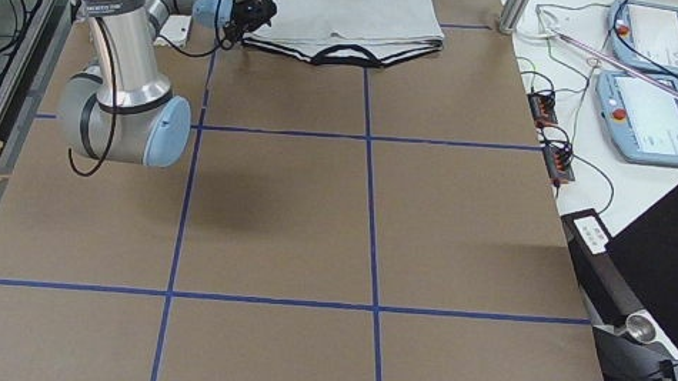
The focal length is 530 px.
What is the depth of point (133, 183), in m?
1.164
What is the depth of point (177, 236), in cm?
109.2
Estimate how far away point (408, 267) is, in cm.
105.6
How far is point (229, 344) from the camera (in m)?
0.969
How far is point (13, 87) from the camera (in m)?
2.319
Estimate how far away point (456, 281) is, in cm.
104.0
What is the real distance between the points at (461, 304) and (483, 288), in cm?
5.9
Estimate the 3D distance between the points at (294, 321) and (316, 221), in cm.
21.4
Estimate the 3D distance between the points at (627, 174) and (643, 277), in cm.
44.2
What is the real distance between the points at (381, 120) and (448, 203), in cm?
25.3
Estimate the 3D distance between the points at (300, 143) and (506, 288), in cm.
52.2
